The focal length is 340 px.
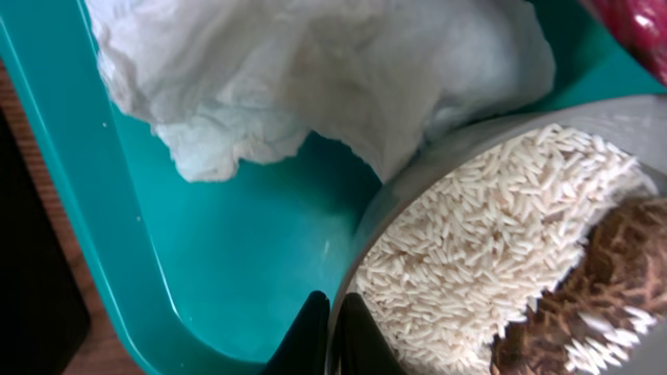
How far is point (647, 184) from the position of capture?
0.084 meters

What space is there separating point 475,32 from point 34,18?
116 millimetres

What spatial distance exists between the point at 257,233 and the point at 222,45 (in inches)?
2.82

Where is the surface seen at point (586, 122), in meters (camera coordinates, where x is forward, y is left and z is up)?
(0.080, -0.060, 0.016)

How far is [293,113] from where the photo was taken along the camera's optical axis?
8.3 cm

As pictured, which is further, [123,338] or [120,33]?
[123,338]

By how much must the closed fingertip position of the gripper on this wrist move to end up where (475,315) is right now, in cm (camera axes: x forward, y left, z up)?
(0.1, -4.1, -0.2)

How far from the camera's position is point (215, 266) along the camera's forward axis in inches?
5.18

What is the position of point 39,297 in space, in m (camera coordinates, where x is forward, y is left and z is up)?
(0.131, 0.116, -0.043)

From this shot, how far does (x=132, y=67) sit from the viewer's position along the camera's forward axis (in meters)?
0.070

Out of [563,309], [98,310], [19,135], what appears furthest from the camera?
[98,310]

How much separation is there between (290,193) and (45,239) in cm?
10.0

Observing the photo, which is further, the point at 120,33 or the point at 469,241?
the point at 469,241

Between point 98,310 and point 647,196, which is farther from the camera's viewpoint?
point 98,310

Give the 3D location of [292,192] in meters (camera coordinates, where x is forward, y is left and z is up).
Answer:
(0.116, 0.014, -0.001)

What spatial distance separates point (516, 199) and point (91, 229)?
131 mm

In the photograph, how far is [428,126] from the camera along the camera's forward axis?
0.081 metres

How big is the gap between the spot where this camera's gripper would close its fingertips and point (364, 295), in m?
0.012

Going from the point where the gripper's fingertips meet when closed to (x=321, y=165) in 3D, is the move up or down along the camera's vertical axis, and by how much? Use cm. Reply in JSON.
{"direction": "up", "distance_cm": 4.1}

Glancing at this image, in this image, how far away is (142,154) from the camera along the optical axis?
0.116 metres

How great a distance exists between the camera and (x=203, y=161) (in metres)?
0.092

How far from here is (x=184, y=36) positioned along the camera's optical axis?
0.067 m

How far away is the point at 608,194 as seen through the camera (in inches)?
3.33

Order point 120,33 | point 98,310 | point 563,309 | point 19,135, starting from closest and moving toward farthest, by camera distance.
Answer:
point 120,33 → point 563,309 → point 19,135 → point 98,310

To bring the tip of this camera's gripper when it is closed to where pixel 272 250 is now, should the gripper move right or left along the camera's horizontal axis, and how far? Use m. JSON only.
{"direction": "left", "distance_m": 0.022}
